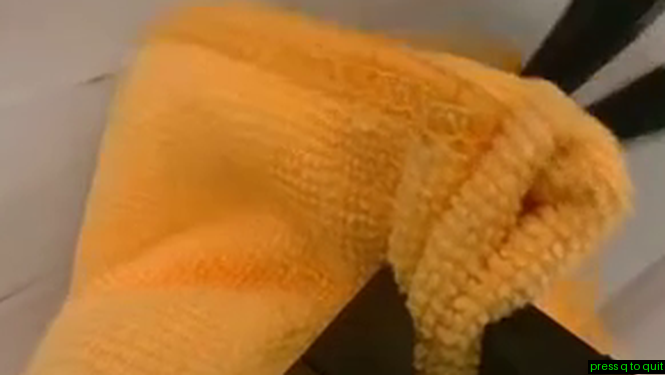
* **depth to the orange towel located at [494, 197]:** 4 inches
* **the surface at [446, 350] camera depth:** 3 inches
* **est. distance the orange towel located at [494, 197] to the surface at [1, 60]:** 4 inches
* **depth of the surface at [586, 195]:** 4 inches
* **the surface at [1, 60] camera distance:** 6 inches
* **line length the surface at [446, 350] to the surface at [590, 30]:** 4 inches
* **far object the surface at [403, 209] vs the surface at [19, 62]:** the surface at [19, 62]
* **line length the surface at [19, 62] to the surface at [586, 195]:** 5 inches
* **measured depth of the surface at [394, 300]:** 4 inches
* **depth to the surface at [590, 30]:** 6 inches
